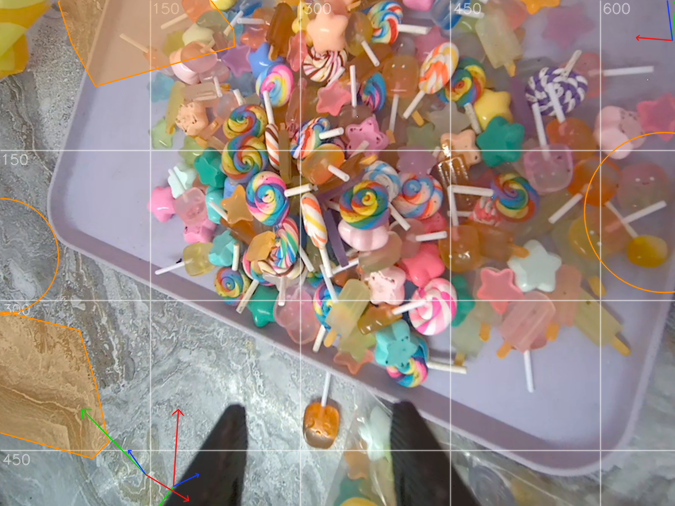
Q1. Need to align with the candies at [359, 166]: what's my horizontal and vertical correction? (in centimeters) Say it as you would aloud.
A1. Two centimetres right / two centimetres up.

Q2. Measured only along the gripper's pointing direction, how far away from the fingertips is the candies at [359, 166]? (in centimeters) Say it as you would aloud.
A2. Eleven centimetres.

